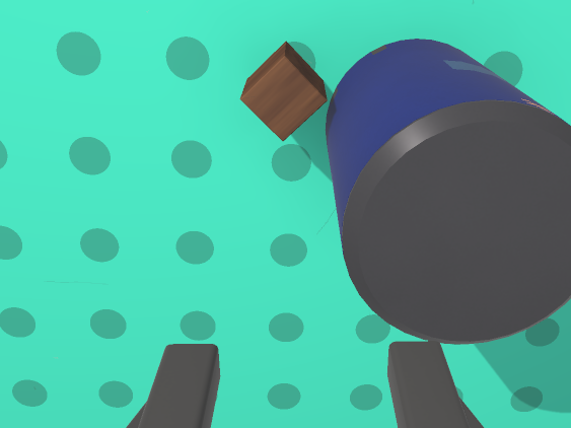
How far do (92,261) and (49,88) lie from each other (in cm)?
8.2

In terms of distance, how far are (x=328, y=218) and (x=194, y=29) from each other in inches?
3.96

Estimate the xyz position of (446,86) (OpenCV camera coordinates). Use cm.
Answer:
(4.5, -3.5, 16.5)

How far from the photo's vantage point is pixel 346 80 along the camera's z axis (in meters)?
0.237

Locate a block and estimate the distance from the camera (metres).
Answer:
(284,91), 0.219 metres

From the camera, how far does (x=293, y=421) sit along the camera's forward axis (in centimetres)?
33.0

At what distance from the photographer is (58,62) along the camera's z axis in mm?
252

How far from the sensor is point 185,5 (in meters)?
0.241

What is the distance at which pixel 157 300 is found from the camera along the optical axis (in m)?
0.299

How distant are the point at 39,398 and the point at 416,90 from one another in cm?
26.1

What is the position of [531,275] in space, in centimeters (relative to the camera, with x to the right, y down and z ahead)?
(6.8, 1.7, 16.4)

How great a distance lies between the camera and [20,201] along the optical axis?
278mm

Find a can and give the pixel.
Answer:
(459, 195)

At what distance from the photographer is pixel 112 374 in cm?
31.8

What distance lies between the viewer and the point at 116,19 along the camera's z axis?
0.800 ft

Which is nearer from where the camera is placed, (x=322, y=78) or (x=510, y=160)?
(x=510, y=160)

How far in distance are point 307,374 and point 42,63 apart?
19.3 centimetres
